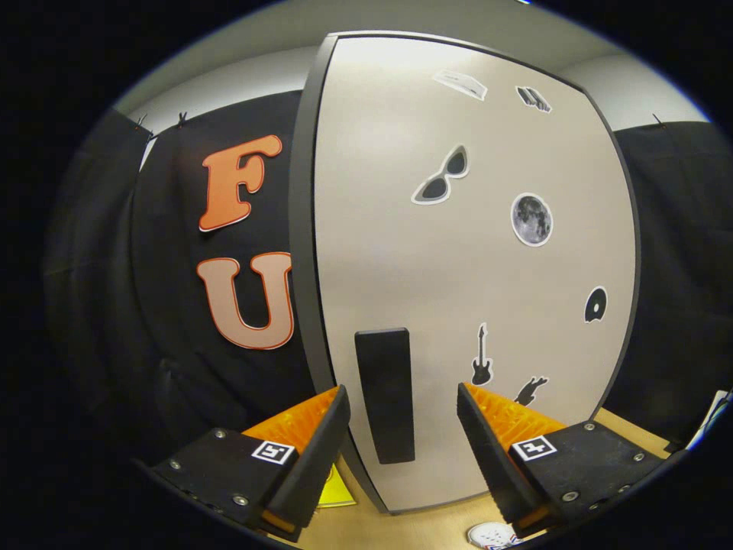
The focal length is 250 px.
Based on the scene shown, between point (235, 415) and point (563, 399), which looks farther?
point (235, 415)

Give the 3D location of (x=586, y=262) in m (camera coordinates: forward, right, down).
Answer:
(0.156, 0.189, -0.016)

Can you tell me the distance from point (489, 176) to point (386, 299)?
4.66 inches

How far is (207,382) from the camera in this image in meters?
0.707

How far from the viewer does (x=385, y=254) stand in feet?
0.487

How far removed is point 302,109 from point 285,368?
727 millimetres

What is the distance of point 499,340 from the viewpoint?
0.161m

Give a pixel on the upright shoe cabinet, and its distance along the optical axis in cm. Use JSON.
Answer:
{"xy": [466, 252], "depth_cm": 15.1}

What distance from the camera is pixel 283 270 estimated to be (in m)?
0.629

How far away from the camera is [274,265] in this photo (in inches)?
24.78

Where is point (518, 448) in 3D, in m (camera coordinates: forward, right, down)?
(0.054, 0.050, 0.069)

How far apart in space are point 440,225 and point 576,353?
20.1 centimetres

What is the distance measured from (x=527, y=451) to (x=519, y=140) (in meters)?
0.223

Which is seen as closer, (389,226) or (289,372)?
(389,226)

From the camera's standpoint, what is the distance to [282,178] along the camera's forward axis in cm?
63.9

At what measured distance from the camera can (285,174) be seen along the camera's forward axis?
63.9cm

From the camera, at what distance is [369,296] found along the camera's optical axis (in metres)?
0.151

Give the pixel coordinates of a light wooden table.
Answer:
(436, 531)
